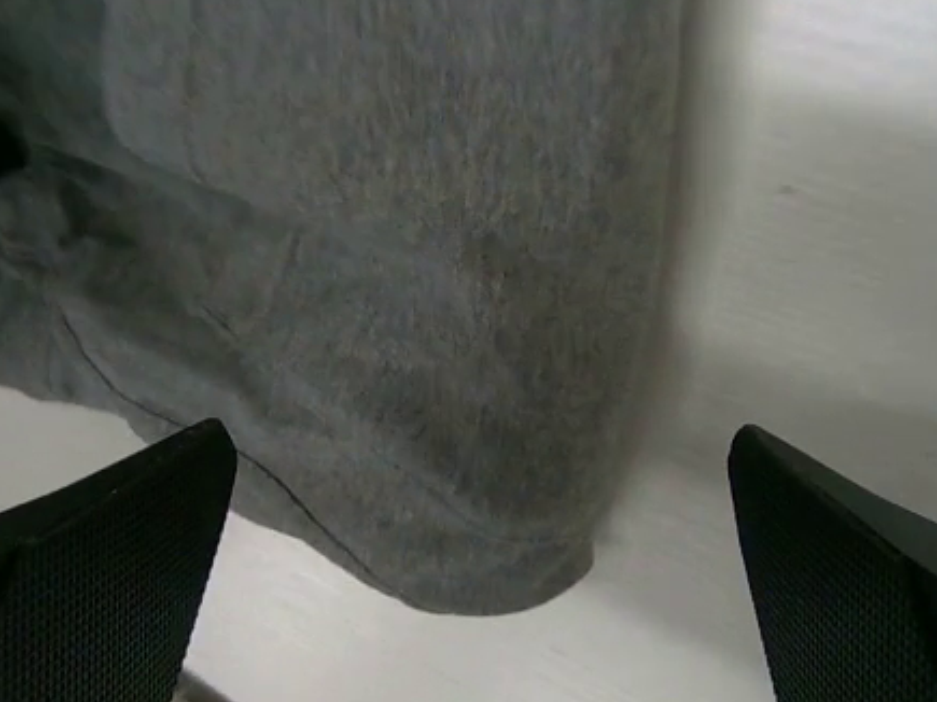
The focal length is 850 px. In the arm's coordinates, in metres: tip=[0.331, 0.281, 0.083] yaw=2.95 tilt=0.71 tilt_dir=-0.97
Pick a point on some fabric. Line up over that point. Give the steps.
Fabric: at (369, 82)
Going straight down, the gripper lands at: (590, 354)
Error right in the image ≈ -0.048 m
Error up in the image ≈ 0.054 m
Image right, in the arm's axes = (cos(yaw), sin(yaw)) = (cos(2.95), sin(2.95)) = (-0.982, 0.190)
Image up, in the arm's axes = (-sin(yaw), cos(yaw)) = (-0.190, -0.982)
Move = error right * image right + error up * image up = -0.048 * (-0.982, 0.190) + 0.054 * (-0.190, -0.982) = (0.037, -0.062) m
New position = tip + move = (0.331, 0.281) + (0.037, -0.062) = (0.368, 0.219) m
Length of the move = sqrt(0.037^2 + (-0.062)^2) = 0.072 m
Already lined up (within 0.02 m)? 0.072 >= 0.02, so no
